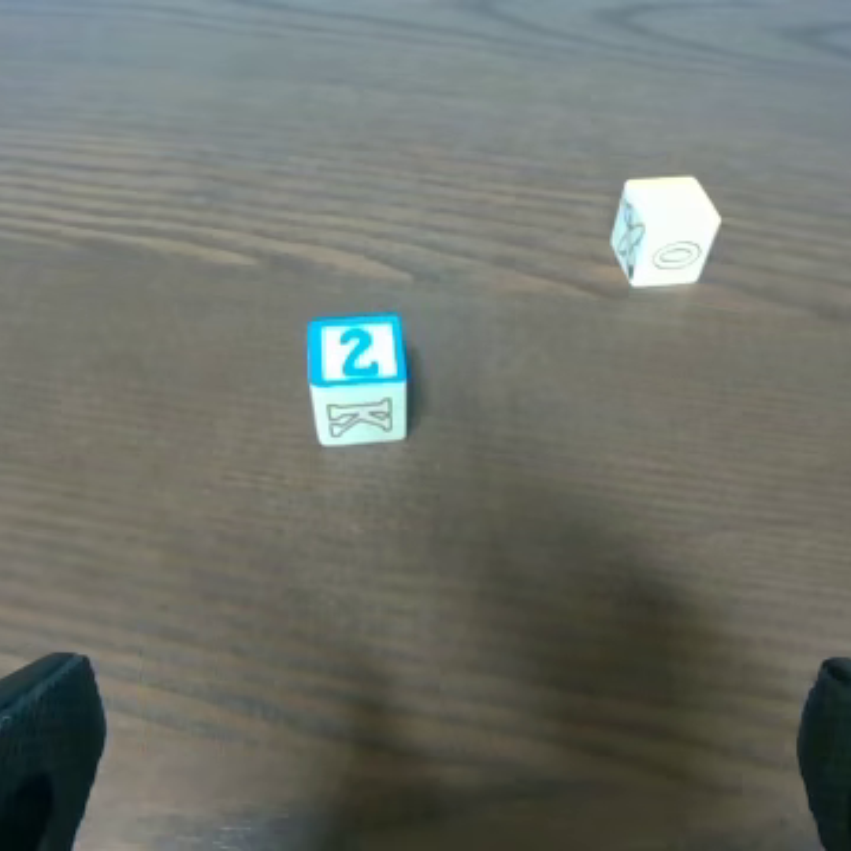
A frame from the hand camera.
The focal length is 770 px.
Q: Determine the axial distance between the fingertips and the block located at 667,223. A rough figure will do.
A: 22cm from the fingertips.
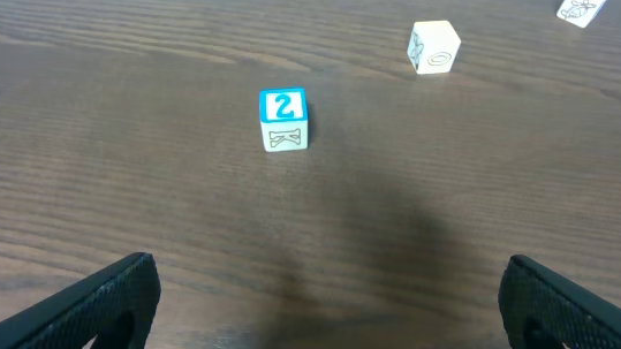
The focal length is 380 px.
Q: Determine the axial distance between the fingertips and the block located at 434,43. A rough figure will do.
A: 22cm from the fingertips.
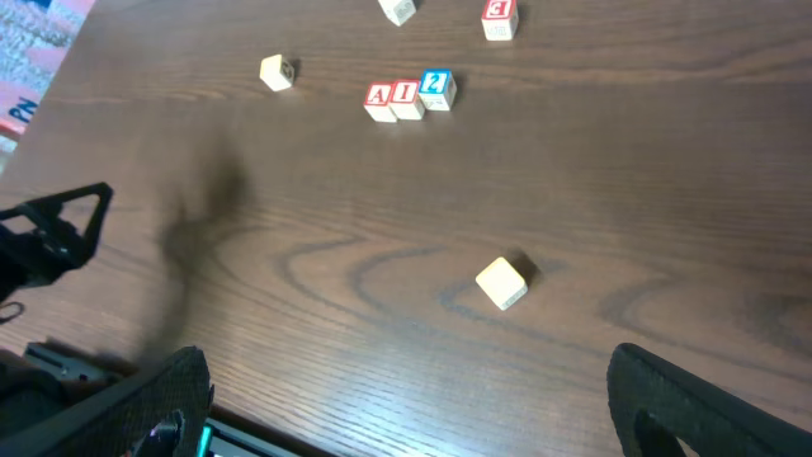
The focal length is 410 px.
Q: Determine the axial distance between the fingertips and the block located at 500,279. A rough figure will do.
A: 22cm from the fingertips.
